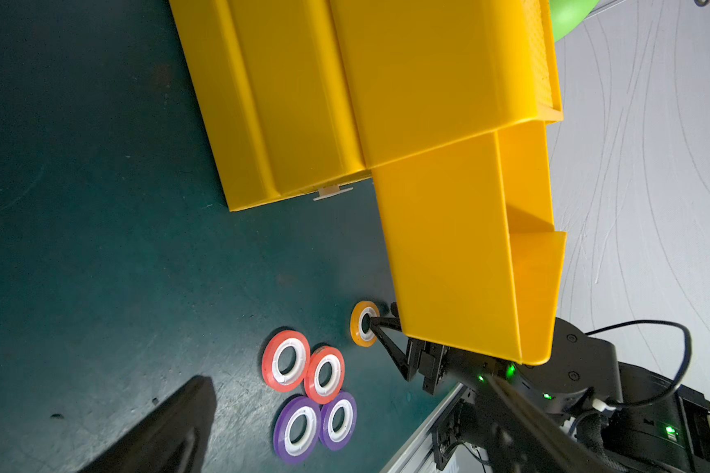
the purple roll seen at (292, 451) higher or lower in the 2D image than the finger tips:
Lower.
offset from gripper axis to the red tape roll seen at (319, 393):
0.029m left, 0.176m down.
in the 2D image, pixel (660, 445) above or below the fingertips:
Below.
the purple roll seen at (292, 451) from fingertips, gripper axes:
0.052m left, 0.198m down, 0.085m forward.
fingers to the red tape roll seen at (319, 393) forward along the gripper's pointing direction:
0.125m.
